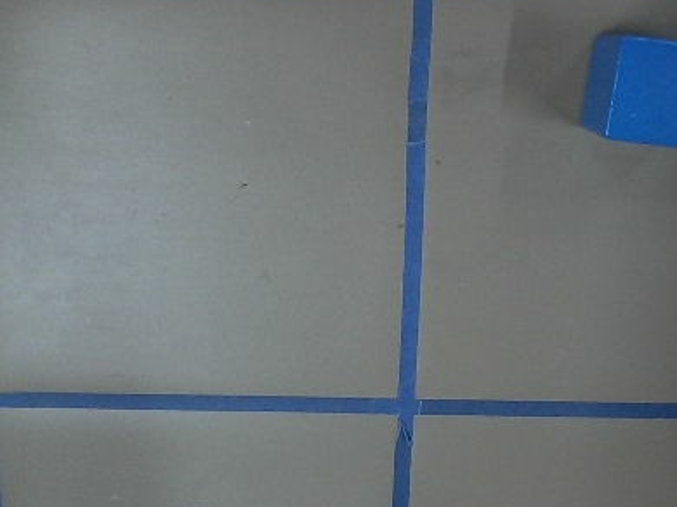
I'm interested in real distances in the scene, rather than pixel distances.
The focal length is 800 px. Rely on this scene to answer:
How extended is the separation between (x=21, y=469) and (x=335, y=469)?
0.188 meters

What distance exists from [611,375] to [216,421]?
235 millimetres

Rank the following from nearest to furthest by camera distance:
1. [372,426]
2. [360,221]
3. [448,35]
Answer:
[448,35]
[360,221]
[372,426]

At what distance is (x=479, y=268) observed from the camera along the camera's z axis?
0.451 meters

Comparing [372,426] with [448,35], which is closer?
[448,35]

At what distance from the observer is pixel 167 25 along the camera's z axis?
0.423 metres

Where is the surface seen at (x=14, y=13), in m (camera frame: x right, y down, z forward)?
(-0.168, -0.125, 0.426)

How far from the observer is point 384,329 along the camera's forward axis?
1.521 feet

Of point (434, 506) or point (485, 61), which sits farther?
point (434, 506)

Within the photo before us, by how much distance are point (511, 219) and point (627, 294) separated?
0.082 meters

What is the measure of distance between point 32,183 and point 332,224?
16.5 cm

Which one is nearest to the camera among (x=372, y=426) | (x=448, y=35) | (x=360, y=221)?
(x=448, y=35)

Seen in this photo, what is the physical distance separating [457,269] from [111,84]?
8.38 inches

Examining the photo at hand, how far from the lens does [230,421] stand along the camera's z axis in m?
0.484

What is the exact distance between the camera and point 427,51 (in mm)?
420

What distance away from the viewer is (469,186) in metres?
0.439

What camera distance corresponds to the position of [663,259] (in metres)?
0.444

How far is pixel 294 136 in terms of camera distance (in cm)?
43.6

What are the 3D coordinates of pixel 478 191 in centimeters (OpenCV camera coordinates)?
(7.7, -3.4, 43.9)

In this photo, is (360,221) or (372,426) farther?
(372,426)

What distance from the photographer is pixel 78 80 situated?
1.422ft

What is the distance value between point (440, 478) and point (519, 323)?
109 mm

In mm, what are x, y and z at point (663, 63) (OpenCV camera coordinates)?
(154, -90, 367)
